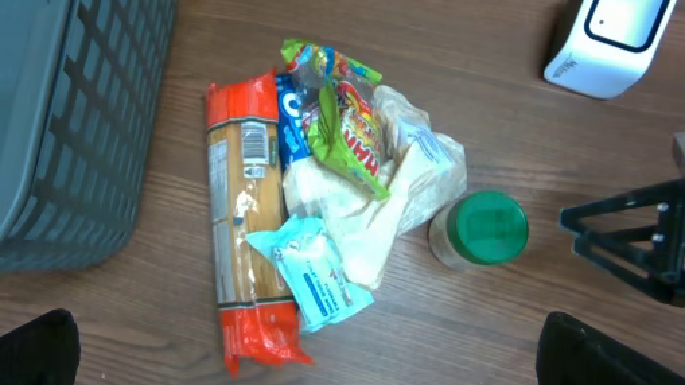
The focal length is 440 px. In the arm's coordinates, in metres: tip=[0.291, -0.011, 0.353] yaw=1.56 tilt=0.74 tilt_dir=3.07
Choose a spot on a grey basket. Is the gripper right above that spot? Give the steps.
Grey basket: pixel (39, 77)
Going straight down, the gripper lands at: (282, 314)
Offset right in the image ≈ -0.119 m
Offset up in the image ≈ 0.110 m
Image right, in the arm's axes = (cos(yaw), sin(yaw)) = (cos(1.56), sin(1.56)) = (0.011, 1.000)
Image up, in the arm's axes = (-sin(yaw), cos(yaw)) = (-1.000, 0.011)
Move = offset right × image right + offset up × image up = -0.119 × (0.011, 1.000) + 0.110 × (-1.000, 0.011) = (-0.111, -0.118) m
Goal = tip + move = (0.291, -0.011) + (-0.111, -0.118) = (0.180, -0.129) m
Distance to move = √((-0.111)² + (-0.118)²) = 0.162 m
Lined up (within 0.02 m)? 0.162 ≥ 0.02, so no
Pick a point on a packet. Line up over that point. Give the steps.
Packet: pixel (296, 247)
Going straight down, the gripper lands at: (282, 314)
Offset right in the image ≈ 0.012 m
Offset up in the image ≈ 0.058 m
Image right, in the arm's axes = (cos(yaw), sin(yaw)) = (cos(1.56), sin(1.56)) = (0.011, 1.000)
Image up, in the arm's axes = (-sin(yaw), cos(yaw)) = (-1.000, 0.011)
Move = offset right × image right + offset up × image up = 0.012 × (0.011, 1.000) + 0.058 × (-1.000, 0.011) = (-0.058, 0.013) m
Goal = tip + move = (0.291, -0.011) + (-0.058, 0.013) = (0.233, 0.002) m
Distance to move = √((-0.058)² + 0.013²) = 0.059 m
Already lined up (within 0.02 m)? 0.059 ≥ 0.02, so no
